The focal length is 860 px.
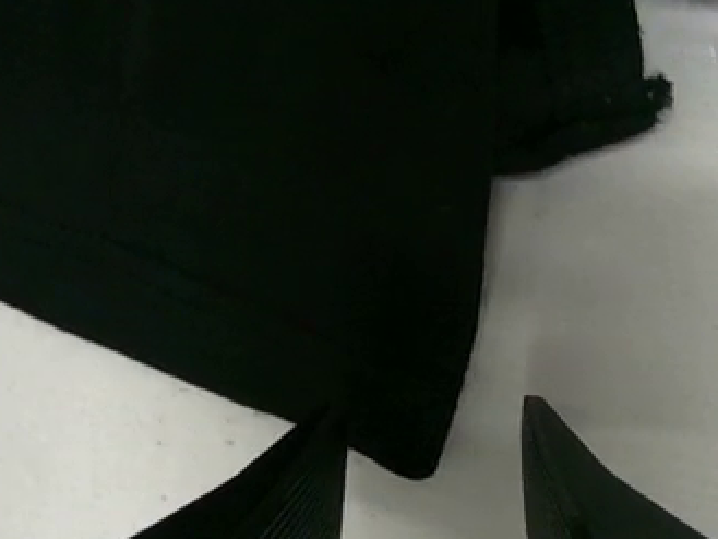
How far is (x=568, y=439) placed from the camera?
11.9cm

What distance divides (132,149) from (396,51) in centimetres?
5.8

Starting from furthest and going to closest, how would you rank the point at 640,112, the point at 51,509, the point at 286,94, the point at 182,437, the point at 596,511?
the point at 51,509 > the point at 182,437 > the point at 286,94 > the point at 640,112 > the point at 596,511

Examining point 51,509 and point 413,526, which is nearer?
point 413,526

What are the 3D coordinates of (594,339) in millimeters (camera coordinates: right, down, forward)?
(40, 12, 141)

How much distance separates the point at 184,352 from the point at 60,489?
52 mm

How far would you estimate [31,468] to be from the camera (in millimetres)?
204

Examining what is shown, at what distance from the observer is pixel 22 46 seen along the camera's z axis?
17.9 cm

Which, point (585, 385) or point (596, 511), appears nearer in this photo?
point (596, 511)

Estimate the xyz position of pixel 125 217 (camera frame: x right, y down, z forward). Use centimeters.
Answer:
(-4.5, -1.0, 17.5)

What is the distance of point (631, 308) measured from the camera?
0.449 feet

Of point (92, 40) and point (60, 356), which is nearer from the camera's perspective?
point (92, 40)

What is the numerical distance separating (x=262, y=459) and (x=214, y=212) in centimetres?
6.3

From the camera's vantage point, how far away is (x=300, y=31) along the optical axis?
0.495 feet

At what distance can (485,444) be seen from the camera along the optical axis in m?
0.152

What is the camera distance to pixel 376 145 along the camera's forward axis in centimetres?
15.0

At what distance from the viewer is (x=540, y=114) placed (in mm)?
134

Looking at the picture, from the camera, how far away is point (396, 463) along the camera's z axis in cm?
15.9

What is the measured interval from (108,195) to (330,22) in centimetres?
5.9

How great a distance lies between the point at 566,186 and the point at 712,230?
2.4cm

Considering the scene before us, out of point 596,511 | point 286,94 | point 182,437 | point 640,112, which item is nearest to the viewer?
point 596,511

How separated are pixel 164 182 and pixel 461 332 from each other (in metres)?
0.065

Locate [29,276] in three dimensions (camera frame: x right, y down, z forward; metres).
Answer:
(-0.070, 0.002, 0.192)
